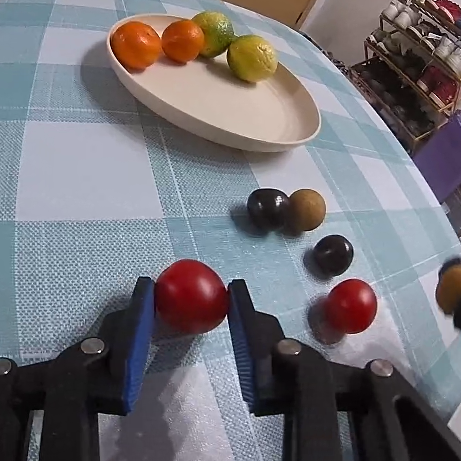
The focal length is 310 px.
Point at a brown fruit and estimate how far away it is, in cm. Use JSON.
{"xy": [307, 209], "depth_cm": 17.1}
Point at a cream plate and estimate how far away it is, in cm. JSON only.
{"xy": [250, 118], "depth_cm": 24.0}
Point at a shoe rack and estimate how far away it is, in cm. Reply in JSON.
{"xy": [432, 57], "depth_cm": 105.2}
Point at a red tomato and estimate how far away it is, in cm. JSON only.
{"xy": [191, 303], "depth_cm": 10.9}
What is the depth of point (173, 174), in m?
0.176
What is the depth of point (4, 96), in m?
0.164
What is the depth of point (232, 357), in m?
0.124
